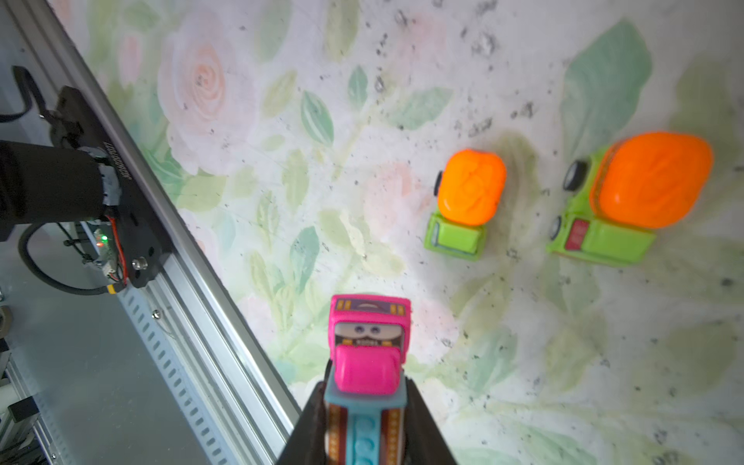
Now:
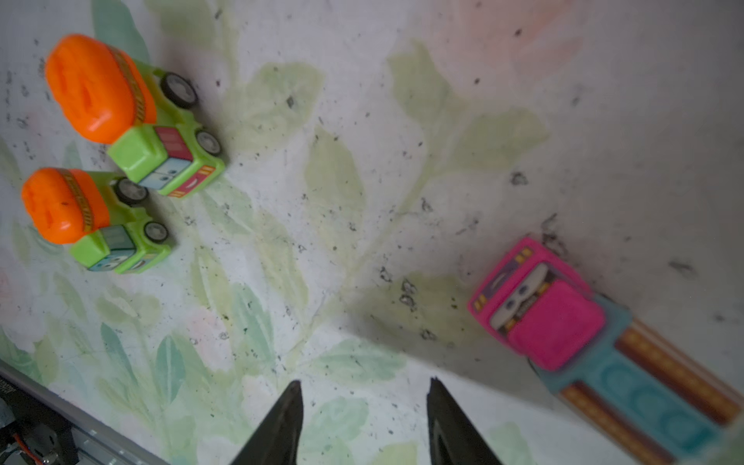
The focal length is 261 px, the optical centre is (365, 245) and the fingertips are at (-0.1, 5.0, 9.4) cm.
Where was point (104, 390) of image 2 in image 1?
[253, 265]
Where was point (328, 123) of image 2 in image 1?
[740, 324]
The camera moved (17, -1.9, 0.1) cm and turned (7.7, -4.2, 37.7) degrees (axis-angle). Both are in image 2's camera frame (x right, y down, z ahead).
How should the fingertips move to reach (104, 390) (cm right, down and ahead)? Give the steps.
In image 1: (253, 265)
Lens distortion: small
With the camera's turn undone = (253, 265) rotated by (-7.7, 4.2, -37.7) degrees = (317, 357)
Disparity in x = 317 - 104 = 213 px
Pixels from centre = 317 - 365 = -48 px
Depth = (focal length * move right - pixels from centre * move ahead) / disparity = (261 * 17 - (-48) * 0.1) / 213 = (4437 - (-4.8)) / 213 = 4441.8 / 213 = 20.9 cm
Right of the camera ≈ -21.0 cm
Down from the camera ≈ 10.8 cm
Offset = (right, down, depth) - fingertips = (-21.0, 10.8, 20.9) - (-0.1, 5.0, 9.4) = (-20.9, 5.8, 11.5) cm
Is that point where the fingertips would close? no
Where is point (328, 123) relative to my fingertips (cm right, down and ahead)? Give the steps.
In image 1: (740, 324)
Lens distortion: small
With the camera's turn undone = (740, 324) rotated by (-7.7, 4.2, -37.7) degrees = (775, 89)
Disparity in x = 775 - 328 = 447 px
Pixels from centre = 775 - 365 = 410 px
Depth = (focal length * move right - pixels from centre * move ahead) / disparity = (261 * 17 - 410 * 0.1) / 447 = (4437 - 41) / 447 = 4396 / 447 = 9.8 cm
Right of the camera ≈ -1.4 cm
Down from the camera ≈ -4.3 cm
Offset = (right, down, depth) - fingertips = (-1.4, -4.3, 9.8) - (-0.1, 5.0, 9.4) = (-1.3, -9.3, 0.4) cm
Is that point where the fingertips would close? no
